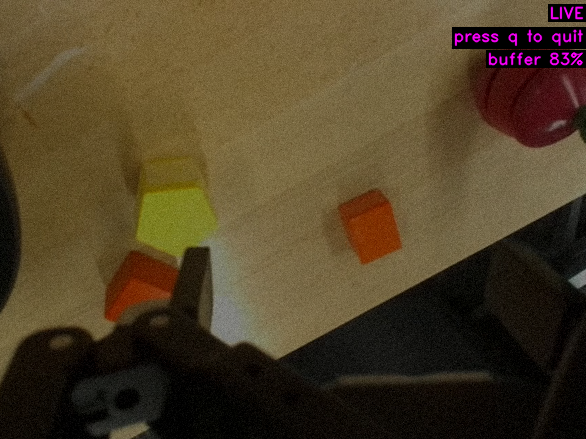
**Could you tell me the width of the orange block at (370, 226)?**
3.1 centimetres

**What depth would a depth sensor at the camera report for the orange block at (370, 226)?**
31.1 centimetres

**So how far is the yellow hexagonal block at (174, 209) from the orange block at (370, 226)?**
12.2 centimetres

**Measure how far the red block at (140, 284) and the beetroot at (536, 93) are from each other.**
23.4 centimetres

